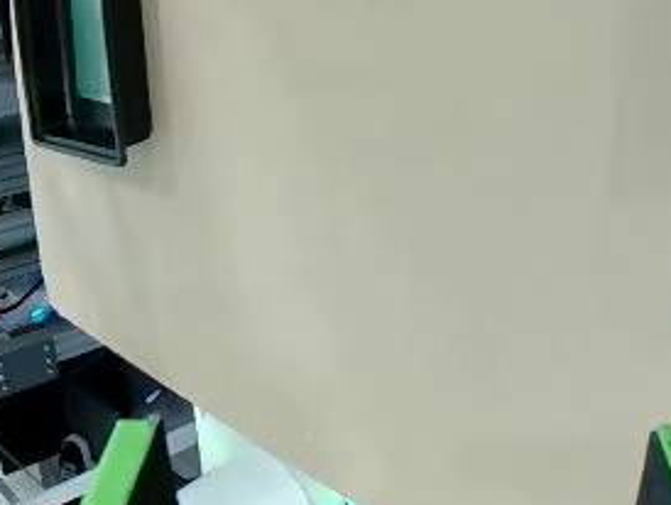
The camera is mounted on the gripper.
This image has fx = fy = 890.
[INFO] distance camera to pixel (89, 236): 650 millimeters
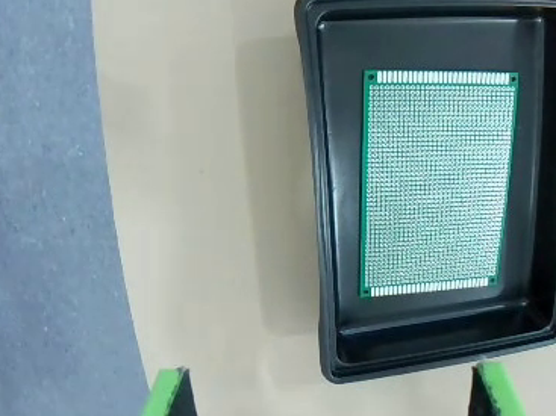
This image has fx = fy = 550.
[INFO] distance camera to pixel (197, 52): 240 millimeters
